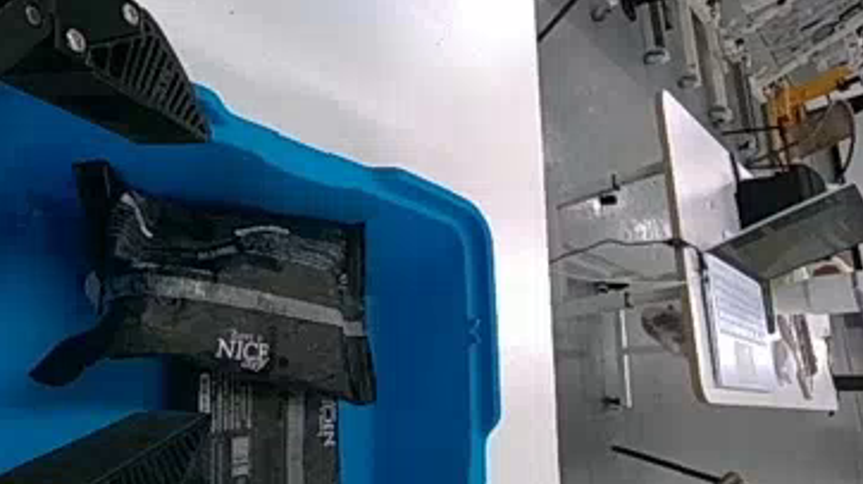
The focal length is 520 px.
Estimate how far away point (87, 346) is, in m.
0.177
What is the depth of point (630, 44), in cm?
293.5
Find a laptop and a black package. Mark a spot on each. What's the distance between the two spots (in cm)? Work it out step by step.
Laptop: at (826, 222), depth ≈ 91.1 cm
Black package: at (227, 287), depth ≈ 20.2 cm
Gap across the image ≈ 83.8 cm
Depth gap = 91.1 − 20.2 = 70.9 cm
Distance = √(gap across the image² + depth gap²) = √(83.8² + 70.9²) = 109.8 cm
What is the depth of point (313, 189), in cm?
23.0
